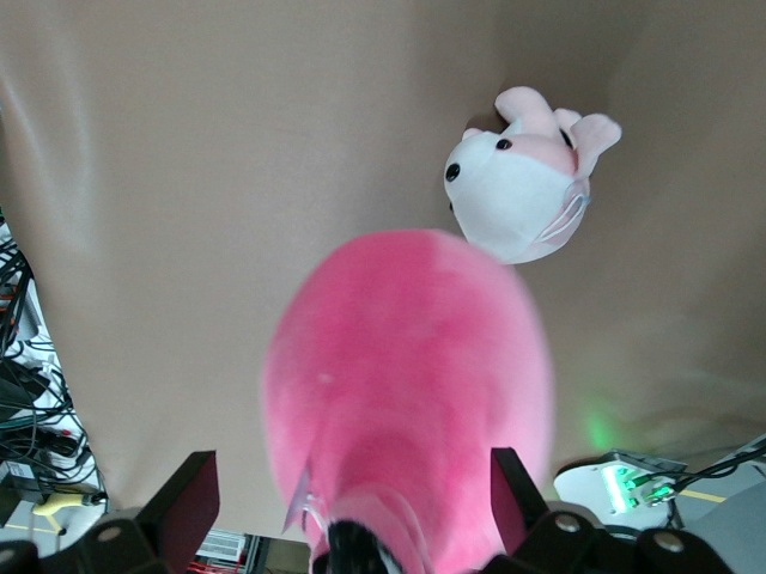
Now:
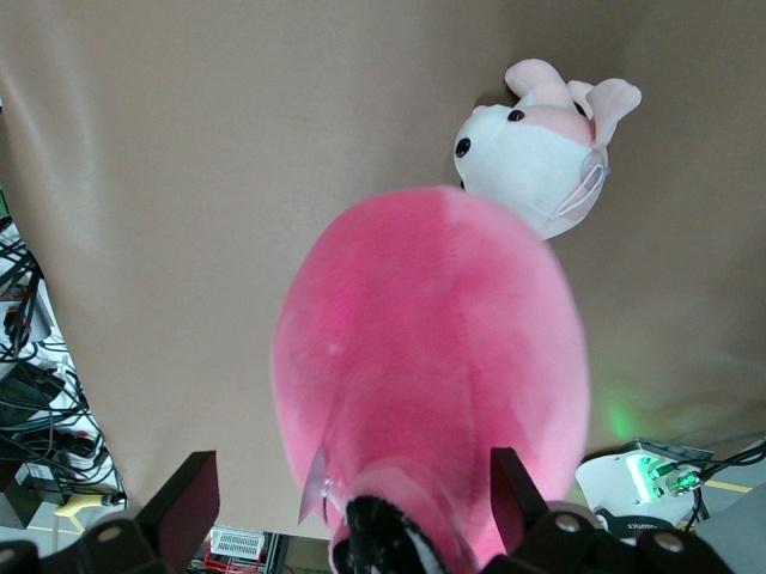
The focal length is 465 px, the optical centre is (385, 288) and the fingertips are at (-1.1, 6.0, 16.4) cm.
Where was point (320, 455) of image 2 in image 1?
[304, 473]
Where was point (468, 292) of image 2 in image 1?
[449, 337]
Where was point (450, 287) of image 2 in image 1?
[433, 332]
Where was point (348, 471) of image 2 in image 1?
[330, 490]
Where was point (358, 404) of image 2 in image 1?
[343, 431]
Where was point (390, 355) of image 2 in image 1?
[375, 390]
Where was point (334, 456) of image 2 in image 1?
[317, 475]
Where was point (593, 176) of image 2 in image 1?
[574, 205]
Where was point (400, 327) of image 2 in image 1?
[386, 364]
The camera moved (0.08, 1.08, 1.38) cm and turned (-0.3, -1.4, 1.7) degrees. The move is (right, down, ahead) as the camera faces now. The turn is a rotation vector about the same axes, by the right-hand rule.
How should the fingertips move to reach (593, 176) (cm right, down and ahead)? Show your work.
In image 1: (574, 205)
Lens distortion: small
Without the rotation = (574, 205) rotated by (0.3, 1.4, -1.7) degrees = (585, 196)
Shift in y = 196 - 176 = 20 px
Pixels from centre = 196 - 288 = -92 px
Depth = (focal length · move down - pixels from centre · move ahead) / shift = (465 · 1.08 - (-92) · 1.38) / 20 = (502.2 - (-126.96)) / 20 = 629.16 / 20 = 31.5 cm
Right of the camera = (x - centre x) · depth / focal length = (593 - 385) · 31.5 / 465 = 14.1 cm
Down from the camera = (y - centre y) · depth / focal length = (176 - 288) · 31.5 / 465 = -7.6 cm
Offset = (right, down, depth) - fingertips = (14.1, -7.6, 31.5) - (-1.1, 6.0, 16.4) = (15.2, -13.6, 15.1) cm
Between the fingers? no
